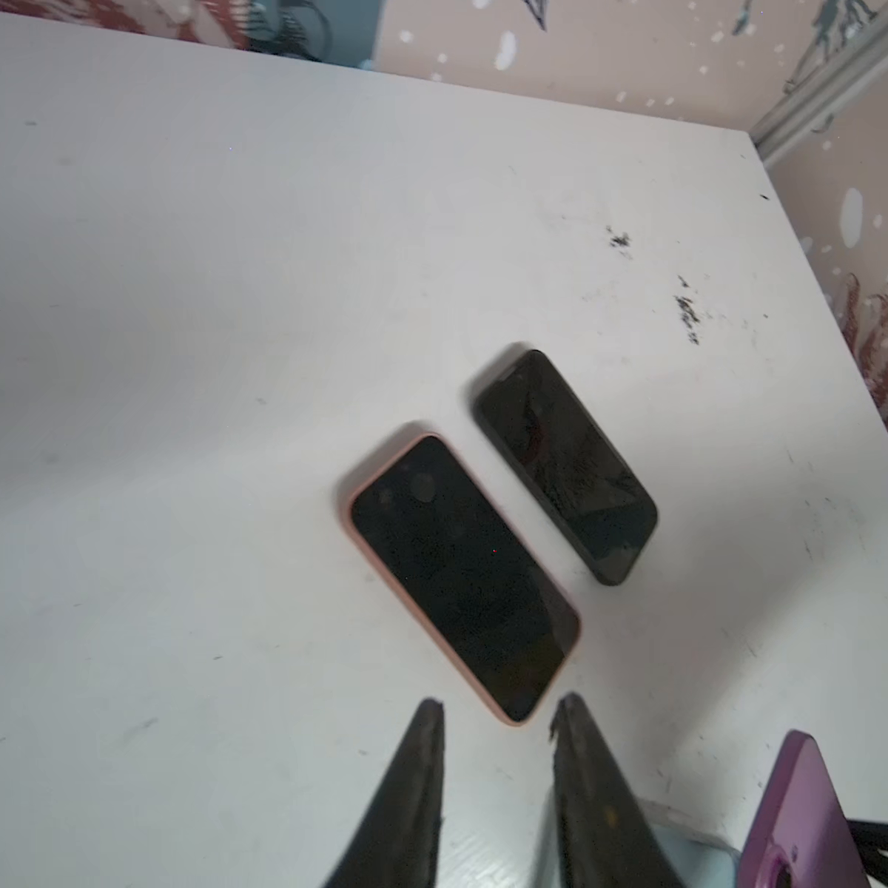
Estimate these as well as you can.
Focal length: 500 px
Give the depth of the phone case relative to the camera. In centimetres, please. A rough figure will do.
31

Depth estimate for the black phone at (563, 465), please. In centimetres, please. A rough figure will do.
33

Is the coral-cased phone at (460, 576) small enough across to fit a 17 cm opening? True or false?
true

Check the length of the black phone at (563, 465). In centimetres, please. A rough figure will do.
15

What's the 3D distance the phone case at (692, 844) to the black phone at (563, 465)? In centimetres, please. A rough figure will do.
23

Roughly how long would you say the coral-cased phone at (460, 576) is? In centimetres, please. A rough figure will do.
15

